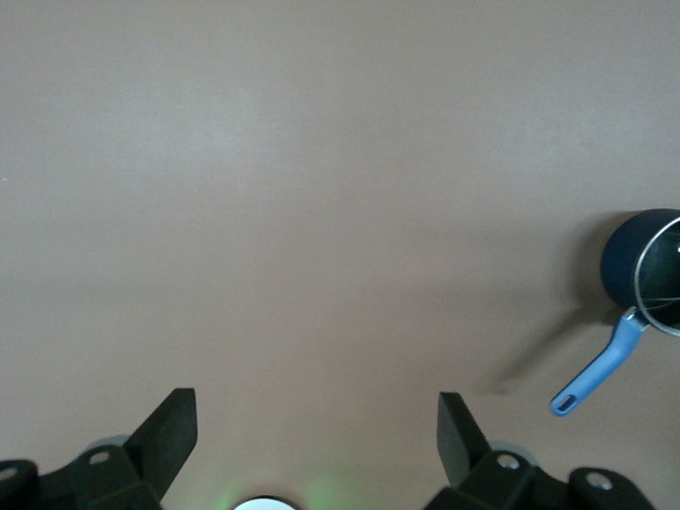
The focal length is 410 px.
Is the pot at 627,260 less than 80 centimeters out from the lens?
yes

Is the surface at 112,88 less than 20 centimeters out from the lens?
no

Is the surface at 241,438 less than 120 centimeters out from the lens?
yes

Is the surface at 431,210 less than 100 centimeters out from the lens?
yes

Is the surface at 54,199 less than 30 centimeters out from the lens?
no

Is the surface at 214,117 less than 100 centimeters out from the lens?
yes

